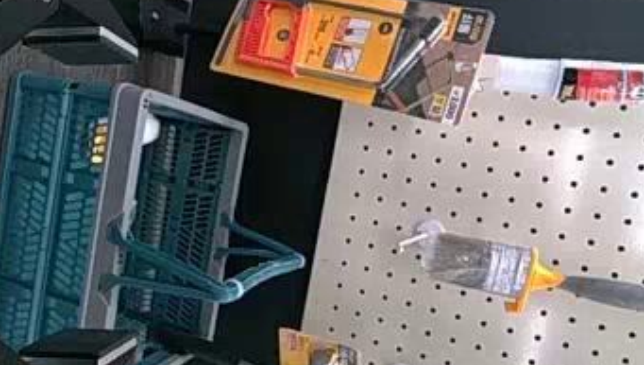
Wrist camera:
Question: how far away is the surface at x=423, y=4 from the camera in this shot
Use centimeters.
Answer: 40.7 centimeters

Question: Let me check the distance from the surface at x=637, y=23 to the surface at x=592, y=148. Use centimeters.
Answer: 16.6 centimeters

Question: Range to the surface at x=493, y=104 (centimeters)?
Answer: 45.4 centimeters

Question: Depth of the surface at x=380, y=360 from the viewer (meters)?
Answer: 0.491 meters

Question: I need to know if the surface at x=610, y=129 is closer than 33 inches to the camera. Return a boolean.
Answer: true

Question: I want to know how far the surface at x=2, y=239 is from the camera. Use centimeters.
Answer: 39.4 centimeters

